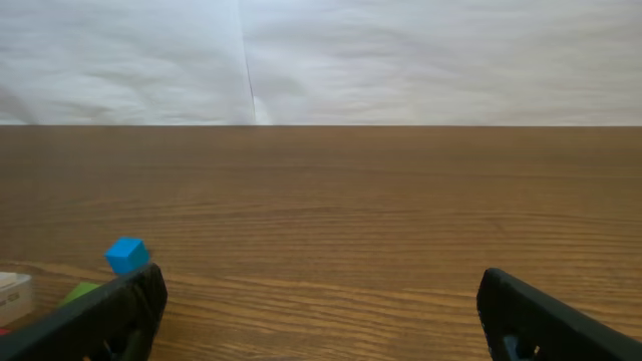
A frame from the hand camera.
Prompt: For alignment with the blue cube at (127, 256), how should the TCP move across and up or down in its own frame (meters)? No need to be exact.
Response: Left 0.20 m, down 0.15 m.

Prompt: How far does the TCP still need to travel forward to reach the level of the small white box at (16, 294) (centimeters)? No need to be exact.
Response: 8 cm.

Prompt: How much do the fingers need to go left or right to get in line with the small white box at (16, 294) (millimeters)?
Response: Left 204 mm.

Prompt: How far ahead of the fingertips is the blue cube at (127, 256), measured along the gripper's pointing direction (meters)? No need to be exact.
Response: 0.18 m.

